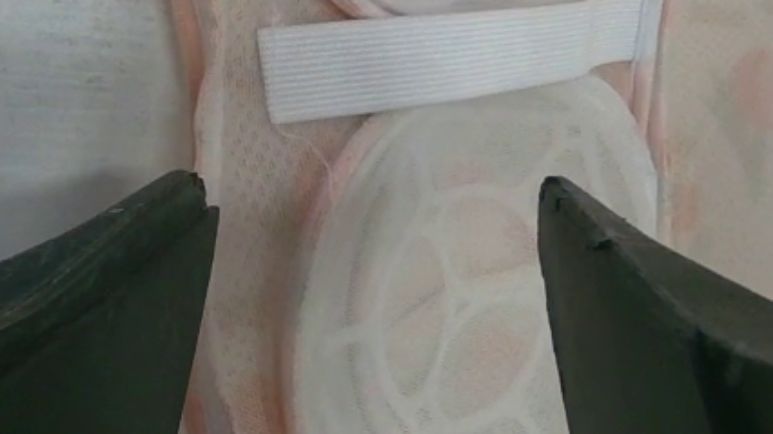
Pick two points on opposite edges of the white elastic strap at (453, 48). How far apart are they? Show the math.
Actual size ≈ 2.2 cm
Edge pixels: (450, 15), (458, 100)
Apparent size = sqrt((458 - 450)^2 + (100 - 15)^2) = 85 px
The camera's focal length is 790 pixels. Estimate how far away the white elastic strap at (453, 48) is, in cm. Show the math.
Depth = focal length * actual size / apparent size = 790 * 2.2 / 85 = 20.4 cm
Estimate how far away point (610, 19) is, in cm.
24.2
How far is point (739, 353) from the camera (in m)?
0.068
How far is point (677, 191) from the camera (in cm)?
29.0
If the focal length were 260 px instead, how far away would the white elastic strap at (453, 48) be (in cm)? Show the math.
Depth = focal length * actual size / apparent size = 260 * 2.2 / 85 = 6.7 cm
